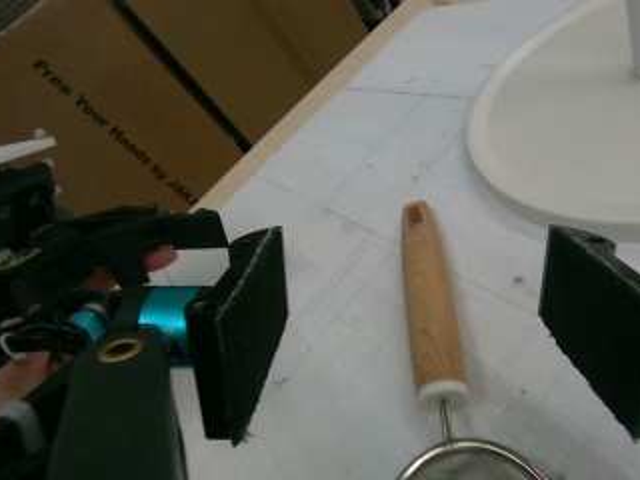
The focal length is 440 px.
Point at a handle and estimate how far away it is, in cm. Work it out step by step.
Pixel: (433, 323)
Opposite edges: (406, 306), (453, 301)
Size in pixels = √((453 − 406)² + (306 − 301)²) = 47 px
Physical size ≈ 2.2 cm
Depth = focal length × physical size ÷ size in pixels = 440 × 2.2 ÷ 47 = 20.6 cm
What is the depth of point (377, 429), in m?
0.19
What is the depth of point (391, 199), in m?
0.29
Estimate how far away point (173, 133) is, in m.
1.66
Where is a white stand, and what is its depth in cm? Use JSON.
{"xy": [619, 155], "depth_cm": 20.4}
